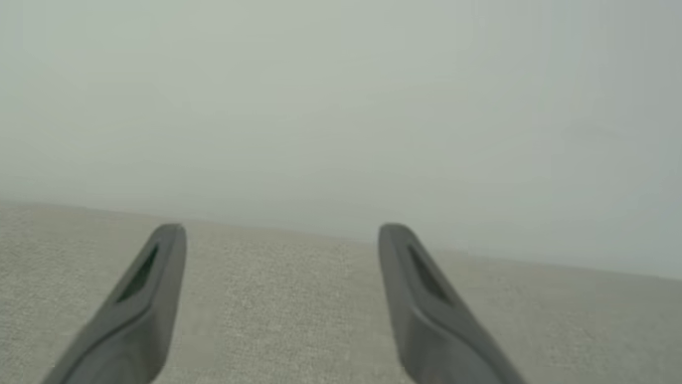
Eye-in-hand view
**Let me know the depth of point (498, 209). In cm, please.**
About 59.8 centimeters

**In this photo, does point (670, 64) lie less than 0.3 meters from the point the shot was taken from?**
No

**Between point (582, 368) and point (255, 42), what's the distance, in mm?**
About 432 millimeters

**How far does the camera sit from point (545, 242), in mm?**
About 610 millimeters

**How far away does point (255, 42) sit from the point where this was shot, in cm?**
About 54.1 centimeters

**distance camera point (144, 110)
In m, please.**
About 0.588 meters

